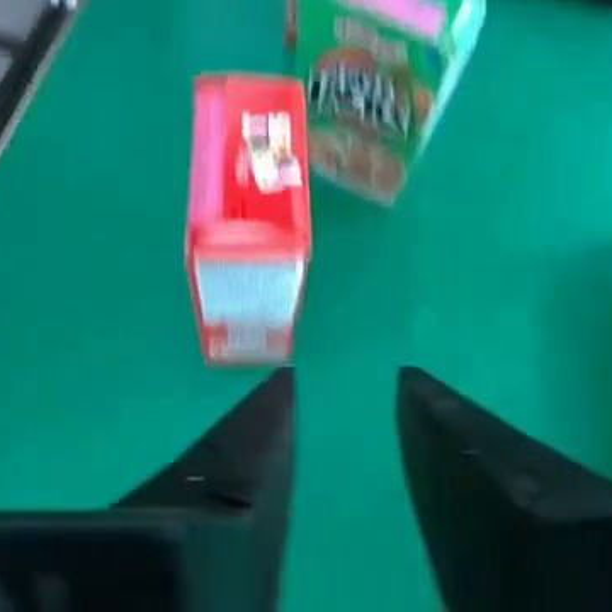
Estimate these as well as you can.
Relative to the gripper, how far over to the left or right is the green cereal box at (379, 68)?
Right 0.9 inches
